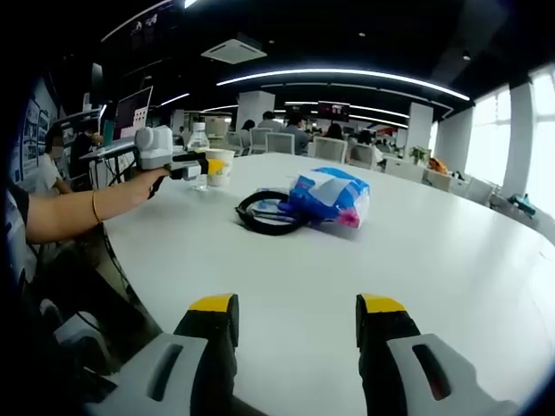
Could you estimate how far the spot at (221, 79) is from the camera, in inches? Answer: Approx. 161.5 in.
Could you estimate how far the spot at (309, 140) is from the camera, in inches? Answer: Approx. 117.9 in.
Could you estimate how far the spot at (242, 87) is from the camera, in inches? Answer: Approx. 186.9 in.
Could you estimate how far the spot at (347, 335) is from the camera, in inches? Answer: Approx. 5.3 in.
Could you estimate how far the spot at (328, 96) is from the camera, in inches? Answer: Approx. 183.2 in.
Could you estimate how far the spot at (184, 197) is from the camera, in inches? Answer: Approx. 16.6 in.
